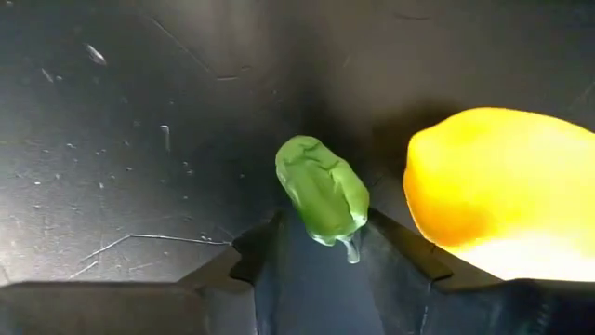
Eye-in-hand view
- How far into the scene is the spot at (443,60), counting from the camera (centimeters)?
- 9.6 centimeters
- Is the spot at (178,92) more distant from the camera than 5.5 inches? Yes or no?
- No
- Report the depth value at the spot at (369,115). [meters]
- 0.100 meters
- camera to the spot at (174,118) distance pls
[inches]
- 3.9 inches
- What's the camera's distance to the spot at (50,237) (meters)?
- 0.109 meters
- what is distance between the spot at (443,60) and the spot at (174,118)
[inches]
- 3.5 inches
